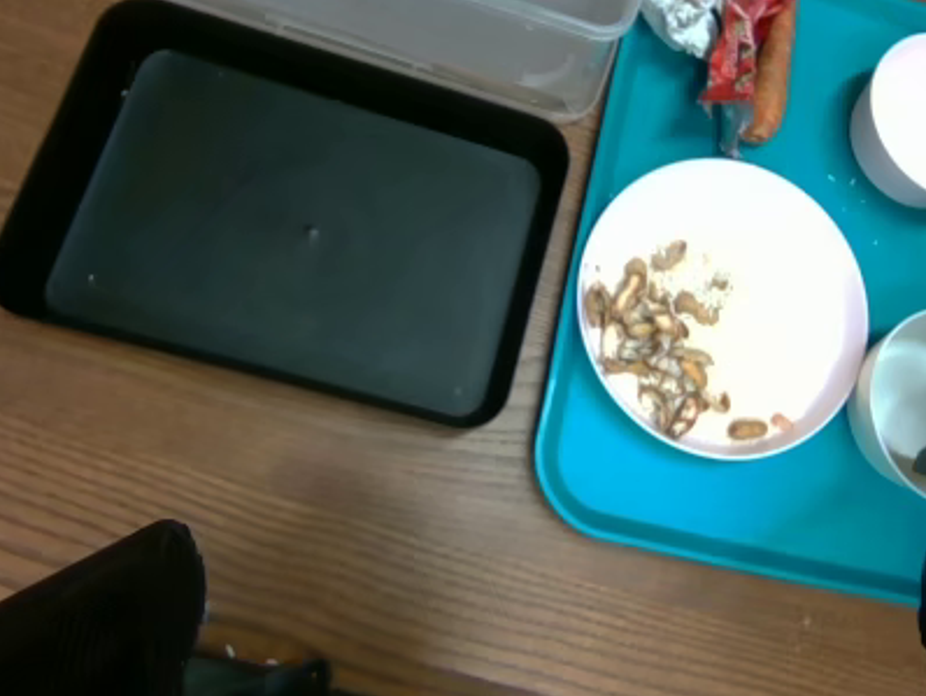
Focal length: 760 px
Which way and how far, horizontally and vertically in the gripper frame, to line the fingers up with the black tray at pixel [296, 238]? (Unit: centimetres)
left: 15.7cm, down: 9.0cm
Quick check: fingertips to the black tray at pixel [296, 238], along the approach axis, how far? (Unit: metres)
0.339m
